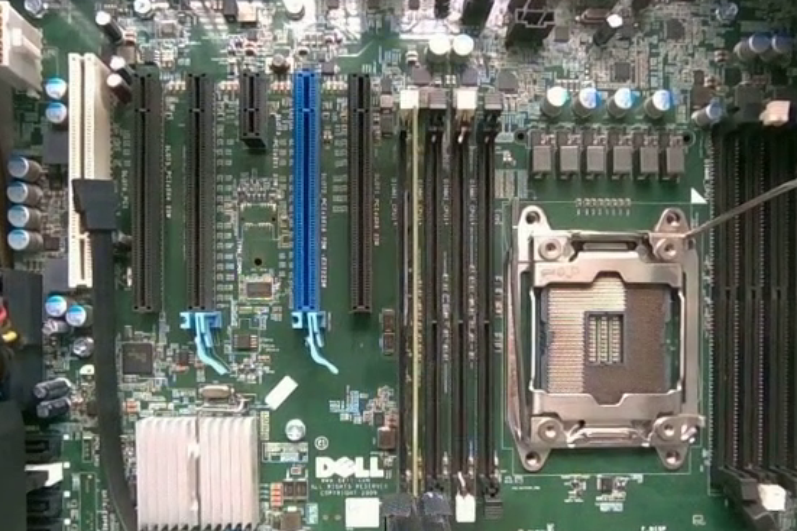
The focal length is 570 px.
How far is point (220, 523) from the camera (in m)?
0.21
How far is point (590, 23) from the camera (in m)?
0.22
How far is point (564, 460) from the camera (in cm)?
22.4
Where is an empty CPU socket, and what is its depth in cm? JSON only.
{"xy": [602, 324], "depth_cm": 22.3}
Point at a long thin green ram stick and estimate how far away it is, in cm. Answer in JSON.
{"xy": [417, 290], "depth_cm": 22.0}
